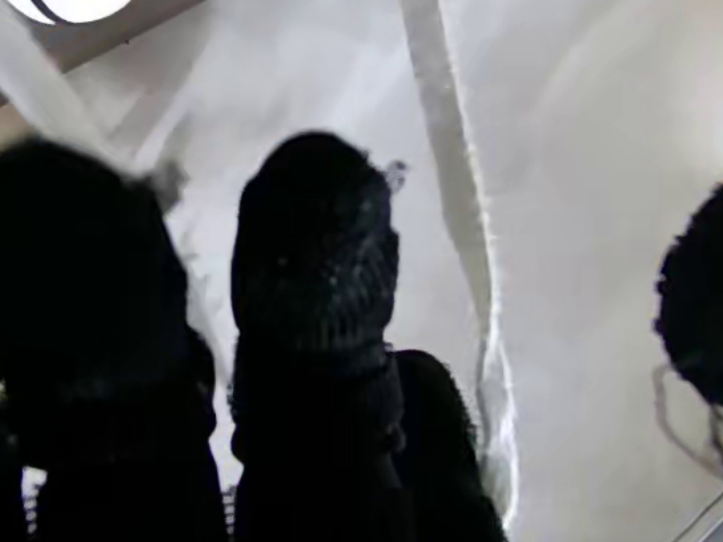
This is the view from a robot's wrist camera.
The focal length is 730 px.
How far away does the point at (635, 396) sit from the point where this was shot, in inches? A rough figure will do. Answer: 26 in
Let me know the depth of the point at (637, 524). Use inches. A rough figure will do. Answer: 26 in
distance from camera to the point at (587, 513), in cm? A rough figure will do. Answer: 63 cm
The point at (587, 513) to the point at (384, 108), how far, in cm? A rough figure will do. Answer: 37 cm
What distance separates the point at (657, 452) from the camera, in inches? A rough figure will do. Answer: 26 in
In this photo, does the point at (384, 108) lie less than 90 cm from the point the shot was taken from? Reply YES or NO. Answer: YES
